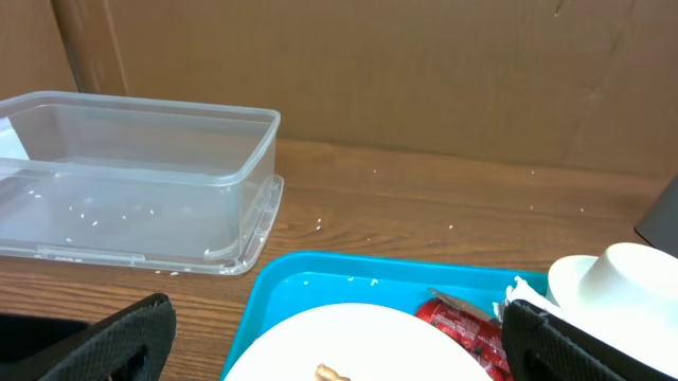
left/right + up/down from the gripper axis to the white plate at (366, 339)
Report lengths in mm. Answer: right by 20 mm; down by 144 mm
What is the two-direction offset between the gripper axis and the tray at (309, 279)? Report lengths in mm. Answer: left by 28 mm; down by 148 mm
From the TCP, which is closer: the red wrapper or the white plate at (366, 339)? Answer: the white plate
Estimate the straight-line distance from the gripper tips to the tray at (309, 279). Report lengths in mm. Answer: 241 mm
